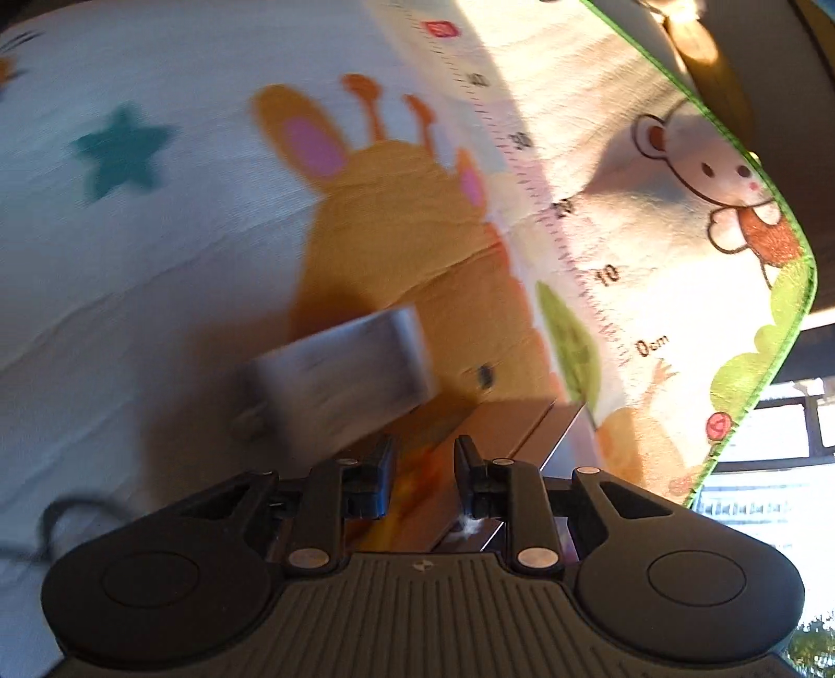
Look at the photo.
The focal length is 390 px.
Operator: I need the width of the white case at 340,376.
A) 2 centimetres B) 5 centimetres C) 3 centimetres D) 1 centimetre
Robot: B
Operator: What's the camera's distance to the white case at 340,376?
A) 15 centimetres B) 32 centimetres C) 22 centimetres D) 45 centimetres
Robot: A
